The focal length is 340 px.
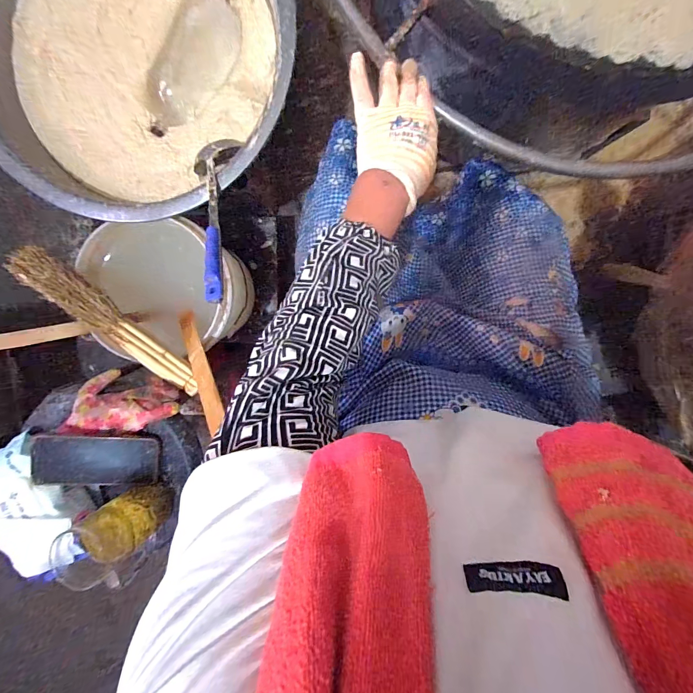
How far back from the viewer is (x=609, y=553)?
0.568 feet

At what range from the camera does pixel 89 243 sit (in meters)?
0.57

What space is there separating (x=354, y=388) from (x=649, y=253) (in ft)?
2.76

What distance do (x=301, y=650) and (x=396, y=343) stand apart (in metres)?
0.35

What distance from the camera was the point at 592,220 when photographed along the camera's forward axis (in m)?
0.87

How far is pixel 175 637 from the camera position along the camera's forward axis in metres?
0.16

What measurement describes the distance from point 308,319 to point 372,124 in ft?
0.73

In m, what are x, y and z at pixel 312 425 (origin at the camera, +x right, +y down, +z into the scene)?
(-0.025, 0.059, 0.254)

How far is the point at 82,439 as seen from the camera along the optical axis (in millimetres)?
508

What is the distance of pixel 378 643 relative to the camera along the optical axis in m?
0.14

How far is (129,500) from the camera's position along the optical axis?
1.617 feet

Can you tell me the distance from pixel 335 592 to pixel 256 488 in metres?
0.08

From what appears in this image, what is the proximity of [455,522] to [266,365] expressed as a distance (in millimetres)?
178

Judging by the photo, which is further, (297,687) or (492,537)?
(492,537)

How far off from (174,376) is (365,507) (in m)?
0.47

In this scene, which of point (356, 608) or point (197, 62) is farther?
point (197, 62)

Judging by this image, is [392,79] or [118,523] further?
[118,523]

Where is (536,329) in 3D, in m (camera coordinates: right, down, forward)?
(0.241, -0.021, 0.432)

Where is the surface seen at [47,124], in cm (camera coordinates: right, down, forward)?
(-51.4, -38.1, 58.7)

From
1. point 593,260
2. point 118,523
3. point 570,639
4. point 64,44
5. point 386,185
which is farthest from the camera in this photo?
point 593,260

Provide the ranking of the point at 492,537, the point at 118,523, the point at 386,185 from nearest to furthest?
the point at 492,537
the point at 386,185
the point at 118,523

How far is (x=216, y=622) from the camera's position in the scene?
0.16 m

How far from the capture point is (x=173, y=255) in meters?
0.71
